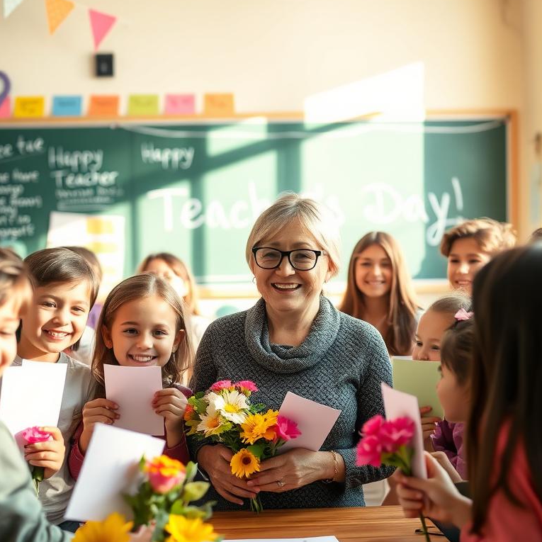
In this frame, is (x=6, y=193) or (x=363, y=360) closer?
(x=363, y=360)

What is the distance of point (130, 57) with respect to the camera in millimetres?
4778

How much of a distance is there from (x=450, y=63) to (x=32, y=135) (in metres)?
2.55

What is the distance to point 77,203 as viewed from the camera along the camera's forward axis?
4877mm

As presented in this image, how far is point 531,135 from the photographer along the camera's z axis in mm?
4642

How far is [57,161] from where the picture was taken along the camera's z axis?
16.0 ft

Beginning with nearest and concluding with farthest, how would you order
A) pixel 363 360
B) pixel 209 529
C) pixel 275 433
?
pixel 209 529, pixel 275 433, pixel 363 360

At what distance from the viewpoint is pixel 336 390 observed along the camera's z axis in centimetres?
194

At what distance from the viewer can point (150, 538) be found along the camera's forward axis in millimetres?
1233

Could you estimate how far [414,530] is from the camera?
5.20ft

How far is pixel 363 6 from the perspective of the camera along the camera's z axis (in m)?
4.80

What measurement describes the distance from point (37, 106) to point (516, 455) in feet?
13.9

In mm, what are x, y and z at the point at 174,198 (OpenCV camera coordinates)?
(-581, -436, 4865)

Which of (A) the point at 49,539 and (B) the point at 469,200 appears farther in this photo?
(B) the point at 469,200

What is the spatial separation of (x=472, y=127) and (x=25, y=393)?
12.3 feet

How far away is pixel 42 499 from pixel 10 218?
3232mm

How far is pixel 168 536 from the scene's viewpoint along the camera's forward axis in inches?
48.2

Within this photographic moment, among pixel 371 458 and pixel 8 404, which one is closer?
pixel 371 458

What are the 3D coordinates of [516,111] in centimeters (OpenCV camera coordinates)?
(147, -96, 481)

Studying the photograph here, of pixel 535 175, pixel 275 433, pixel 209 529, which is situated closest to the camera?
pixel 209 529

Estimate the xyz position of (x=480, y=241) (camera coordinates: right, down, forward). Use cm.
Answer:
(85, -12, 325)

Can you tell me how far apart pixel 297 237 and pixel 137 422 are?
1.93 ft

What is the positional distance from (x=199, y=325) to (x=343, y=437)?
6.70 feet
